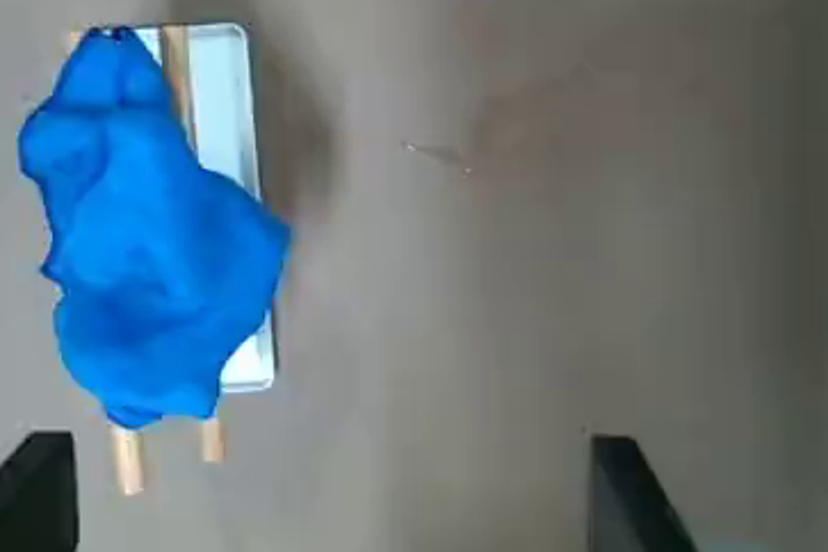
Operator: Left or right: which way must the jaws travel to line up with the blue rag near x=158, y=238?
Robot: Left, that's it.
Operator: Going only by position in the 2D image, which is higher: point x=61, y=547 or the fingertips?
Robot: The fingertips are higher in the 2D image.
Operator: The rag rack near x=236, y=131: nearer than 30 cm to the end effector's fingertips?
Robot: No.
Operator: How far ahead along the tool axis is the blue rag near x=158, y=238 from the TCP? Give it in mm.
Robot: Around 255 mm to go.
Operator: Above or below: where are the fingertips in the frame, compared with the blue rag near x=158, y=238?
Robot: The fingertips appear below the blue rag near x=158, y=238 in the frame.
